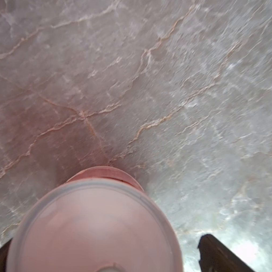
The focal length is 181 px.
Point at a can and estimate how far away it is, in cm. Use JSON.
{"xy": [93, 242], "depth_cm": 7.8}
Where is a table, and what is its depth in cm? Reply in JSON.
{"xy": [246, 250], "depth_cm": 13.7}
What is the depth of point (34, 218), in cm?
7.7
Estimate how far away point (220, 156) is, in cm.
14.0
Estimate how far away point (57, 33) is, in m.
0.144
